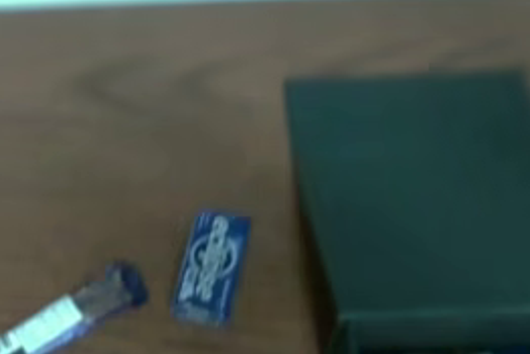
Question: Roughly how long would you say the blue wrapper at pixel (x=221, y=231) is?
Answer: around 7.9 cm

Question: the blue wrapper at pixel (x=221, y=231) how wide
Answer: around 3.9 cm

